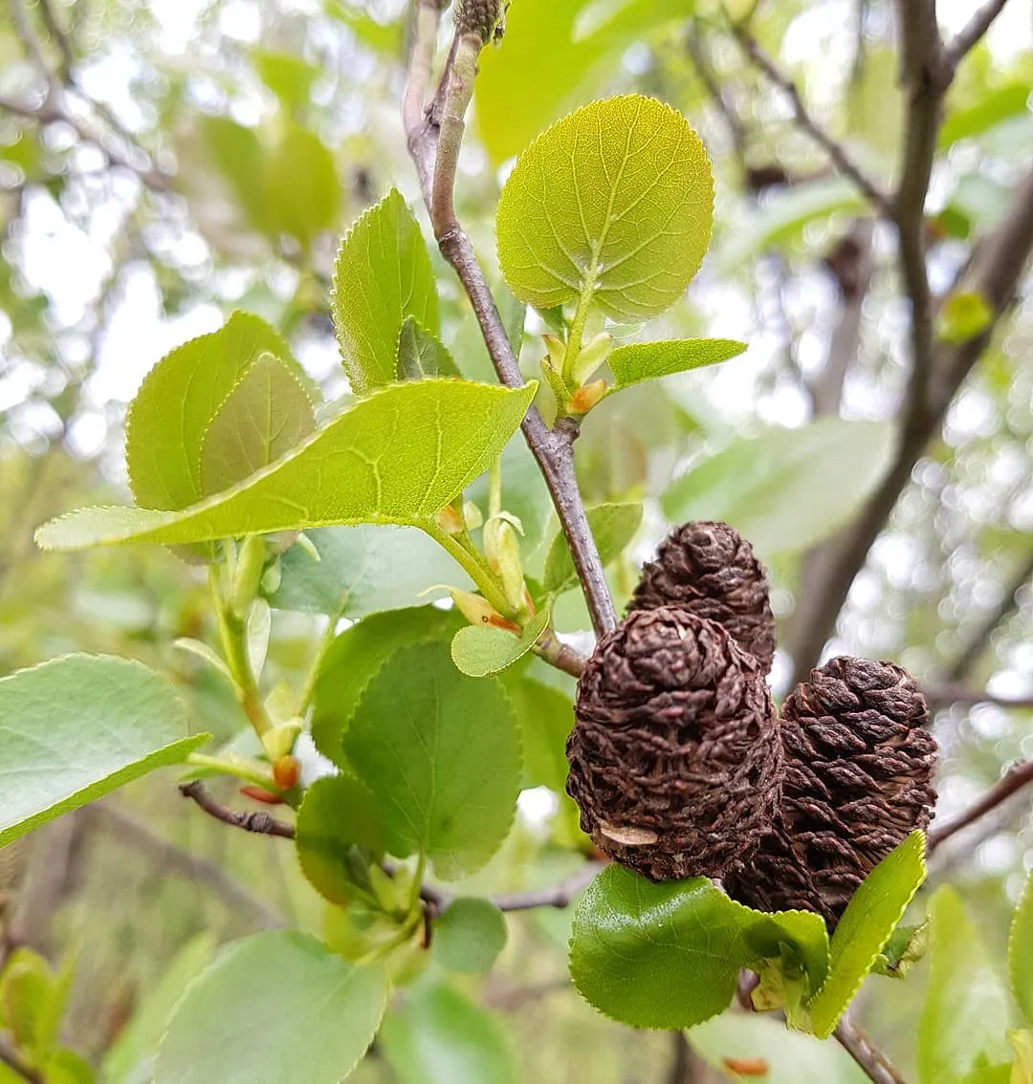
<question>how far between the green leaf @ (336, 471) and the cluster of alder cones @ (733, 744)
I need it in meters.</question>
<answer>0.034</answer>
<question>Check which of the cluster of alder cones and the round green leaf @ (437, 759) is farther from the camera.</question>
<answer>round green leaf</answer>
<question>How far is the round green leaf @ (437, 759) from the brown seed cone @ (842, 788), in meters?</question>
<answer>0.037</answer>
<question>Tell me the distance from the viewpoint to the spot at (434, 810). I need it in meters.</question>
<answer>0.131</answer>
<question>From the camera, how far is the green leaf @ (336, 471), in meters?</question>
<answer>0.094</answer>
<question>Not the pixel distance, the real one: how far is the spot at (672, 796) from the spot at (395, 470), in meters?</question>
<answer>0.030</answer>
